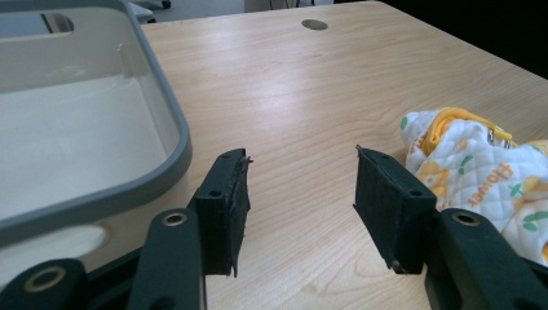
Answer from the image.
Operator: depth from camera for point (446, 56)
Use mm.
Robot: 475 millimetres.
Operator: quick q: point (78, 169) under 100 millimetres from the cam?
Robot: No.
Operator: Measure how far the cloth at (478, 173) and point (358, 40) are from each other. Use mm.
Robot: 367 millimetres.
